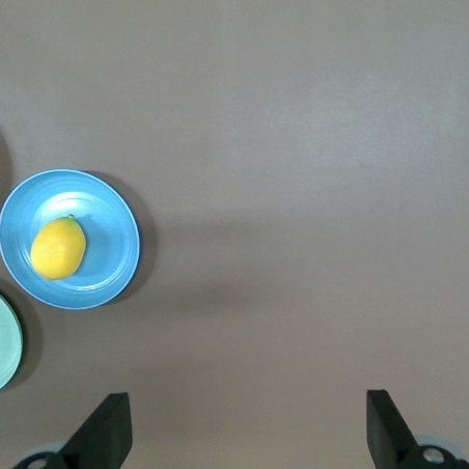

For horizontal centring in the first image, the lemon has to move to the right.
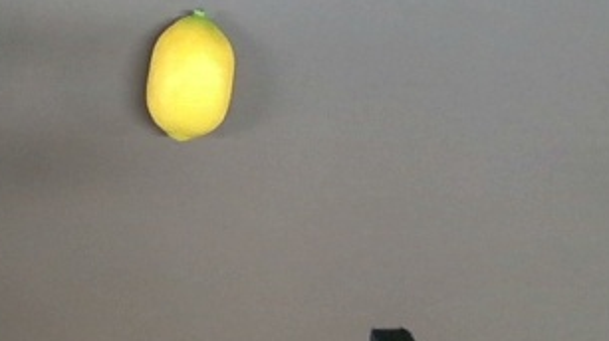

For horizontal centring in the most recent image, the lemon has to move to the right.
